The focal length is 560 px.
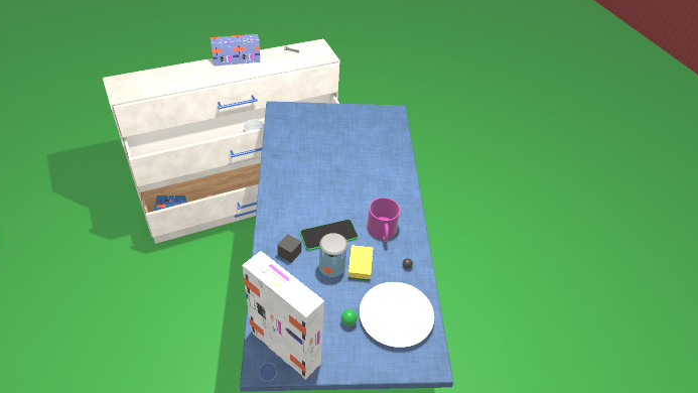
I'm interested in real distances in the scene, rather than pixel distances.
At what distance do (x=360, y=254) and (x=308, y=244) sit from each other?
156 millimetres

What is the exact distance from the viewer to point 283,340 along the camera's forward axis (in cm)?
129.3

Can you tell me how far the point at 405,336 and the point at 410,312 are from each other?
7.4 centimetres

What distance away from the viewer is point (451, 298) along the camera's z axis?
2380mm

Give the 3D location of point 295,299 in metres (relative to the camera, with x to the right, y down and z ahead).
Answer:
(-0.111, 0.215, 1.160)

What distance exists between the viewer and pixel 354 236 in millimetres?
1648

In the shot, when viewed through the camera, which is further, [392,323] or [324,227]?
[324,227]

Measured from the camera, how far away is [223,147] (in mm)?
2152

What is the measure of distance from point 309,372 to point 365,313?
21.9cm

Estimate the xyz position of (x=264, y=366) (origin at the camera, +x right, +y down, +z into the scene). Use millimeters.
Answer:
(-200, 401, 1315)

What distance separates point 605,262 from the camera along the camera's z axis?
101.19 inches

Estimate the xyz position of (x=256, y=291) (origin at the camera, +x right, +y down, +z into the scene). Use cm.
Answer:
(-20.6, 21.1, 124.3)

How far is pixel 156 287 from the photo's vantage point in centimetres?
232.9

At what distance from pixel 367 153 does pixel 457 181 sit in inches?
42.86

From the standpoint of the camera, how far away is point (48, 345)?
6.975 feet

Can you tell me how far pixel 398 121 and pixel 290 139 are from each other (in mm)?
403

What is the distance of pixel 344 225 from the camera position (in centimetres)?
167.5

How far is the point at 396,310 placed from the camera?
148.5cm

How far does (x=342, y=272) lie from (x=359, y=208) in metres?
0.256
